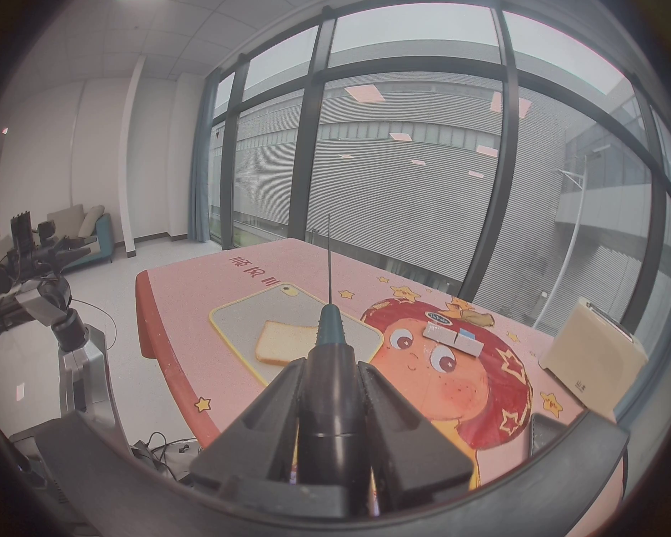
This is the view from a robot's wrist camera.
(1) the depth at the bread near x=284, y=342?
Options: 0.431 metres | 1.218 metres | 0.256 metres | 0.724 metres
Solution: 0.256 metres
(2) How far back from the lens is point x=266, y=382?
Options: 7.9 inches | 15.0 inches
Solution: 7.9 inches
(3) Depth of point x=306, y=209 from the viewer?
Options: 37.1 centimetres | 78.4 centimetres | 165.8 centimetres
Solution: 165.8 centimetres
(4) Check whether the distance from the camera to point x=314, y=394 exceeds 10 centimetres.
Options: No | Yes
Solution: No
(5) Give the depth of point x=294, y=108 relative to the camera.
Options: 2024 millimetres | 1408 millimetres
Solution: 1408 millimetres
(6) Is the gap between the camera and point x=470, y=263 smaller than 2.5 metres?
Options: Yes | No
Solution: Yes
